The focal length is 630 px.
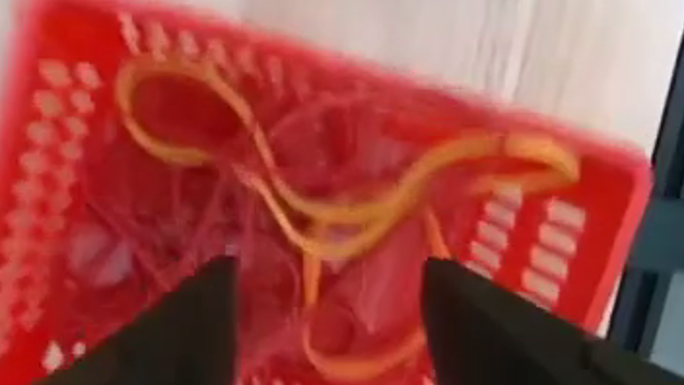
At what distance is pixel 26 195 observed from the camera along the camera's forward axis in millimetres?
140

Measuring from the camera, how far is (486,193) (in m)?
0.209

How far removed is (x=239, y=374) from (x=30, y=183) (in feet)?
0.307

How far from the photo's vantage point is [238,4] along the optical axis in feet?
0.600

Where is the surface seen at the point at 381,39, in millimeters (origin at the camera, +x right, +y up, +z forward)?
(12, 47, 196)

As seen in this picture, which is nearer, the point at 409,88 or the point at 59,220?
the point at 409,88

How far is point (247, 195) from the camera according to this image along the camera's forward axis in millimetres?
190

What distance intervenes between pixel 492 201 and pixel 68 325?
138 mm

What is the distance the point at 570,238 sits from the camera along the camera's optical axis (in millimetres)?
177

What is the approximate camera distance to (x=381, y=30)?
0.642ft

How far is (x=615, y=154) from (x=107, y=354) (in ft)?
0.431

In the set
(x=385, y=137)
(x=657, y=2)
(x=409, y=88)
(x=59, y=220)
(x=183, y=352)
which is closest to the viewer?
(x=183, y=352)

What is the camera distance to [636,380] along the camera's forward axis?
0.219ft

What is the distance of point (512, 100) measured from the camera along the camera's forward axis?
0.695ft

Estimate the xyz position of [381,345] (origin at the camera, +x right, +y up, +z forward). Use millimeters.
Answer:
(13, -51, 213)

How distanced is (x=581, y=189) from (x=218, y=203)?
102mm

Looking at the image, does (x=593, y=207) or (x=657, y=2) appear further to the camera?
(x=657, y=2)
